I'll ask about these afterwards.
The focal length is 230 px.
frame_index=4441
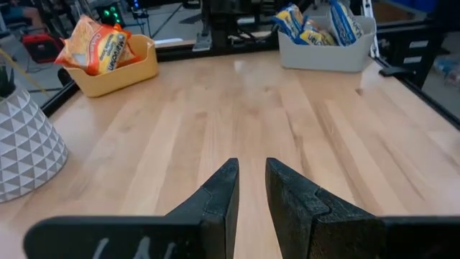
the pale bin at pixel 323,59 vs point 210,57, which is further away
Point 210,57

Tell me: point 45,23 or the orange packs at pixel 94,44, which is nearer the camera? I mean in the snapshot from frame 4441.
The orange packs at pixel 94,44

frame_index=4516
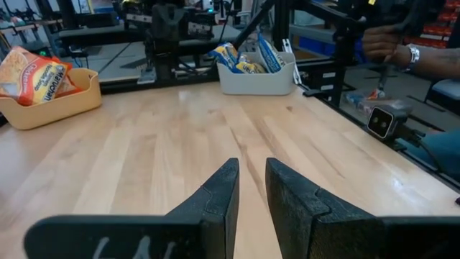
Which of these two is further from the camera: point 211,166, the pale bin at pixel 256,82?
The pale bin at pixel 256,82

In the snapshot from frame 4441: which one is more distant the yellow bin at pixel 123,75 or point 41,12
Point 41,12

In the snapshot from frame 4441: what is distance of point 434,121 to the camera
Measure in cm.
34.6 centimeters

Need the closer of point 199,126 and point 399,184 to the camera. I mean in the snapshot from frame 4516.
Point 399,184

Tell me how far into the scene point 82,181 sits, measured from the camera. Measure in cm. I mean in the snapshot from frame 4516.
33.4 centimeters

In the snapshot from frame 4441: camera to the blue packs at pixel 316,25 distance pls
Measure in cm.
53.8 centimeters

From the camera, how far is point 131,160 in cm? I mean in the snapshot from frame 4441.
35.6 centimeters

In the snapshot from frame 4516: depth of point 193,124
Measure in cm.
47.3 centimeters

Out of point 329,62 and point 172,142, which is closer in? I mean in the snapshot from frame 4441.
Point 172,142

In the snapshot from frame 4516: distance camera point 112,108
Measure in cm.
57.3 centimeters

